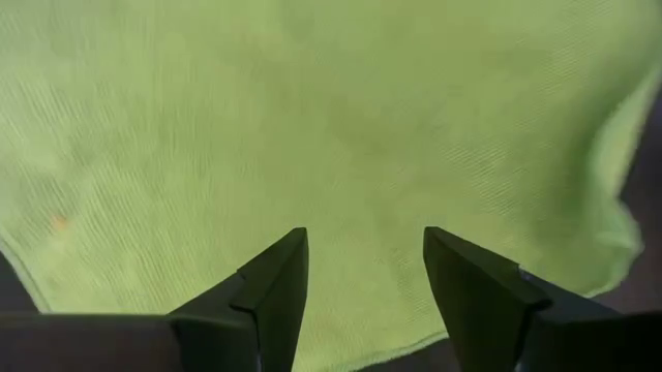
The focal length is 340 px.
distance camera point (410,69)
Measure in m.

0.149

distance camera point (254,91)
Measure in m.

0.145

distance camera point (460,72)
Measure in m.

0.151

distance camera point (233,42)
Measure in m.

0.140

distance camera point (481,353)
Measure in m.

0.072

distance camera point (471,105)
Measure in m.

0.154

